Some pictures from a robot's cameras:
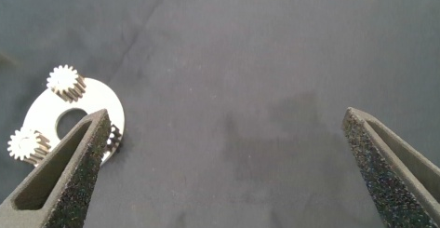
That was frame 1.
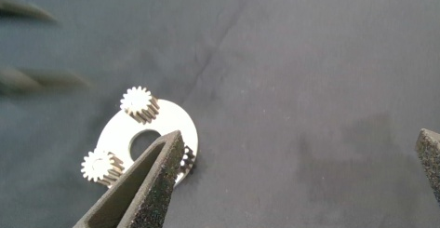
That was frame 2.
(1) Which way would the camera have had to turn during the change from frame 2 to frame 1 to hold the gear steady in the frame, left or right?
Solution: left
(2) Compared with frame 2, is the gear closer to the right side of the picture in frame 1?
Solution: no
